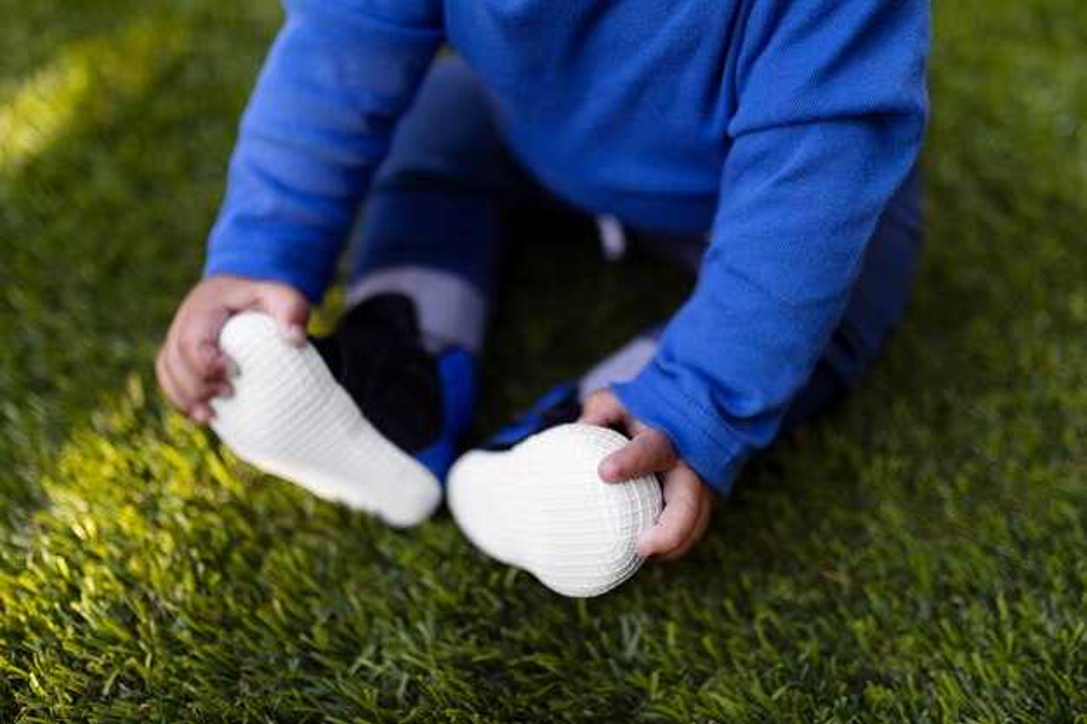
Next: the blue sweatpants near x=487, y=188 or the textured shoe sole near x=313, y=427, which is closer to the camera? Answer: textured shoe sole
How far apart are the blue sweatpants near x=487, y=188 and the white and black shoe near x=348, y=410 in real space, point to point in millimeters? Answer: 202
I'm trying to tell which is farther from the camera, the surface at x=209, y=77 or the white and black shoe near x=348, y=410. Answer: surface at x=209, y=77
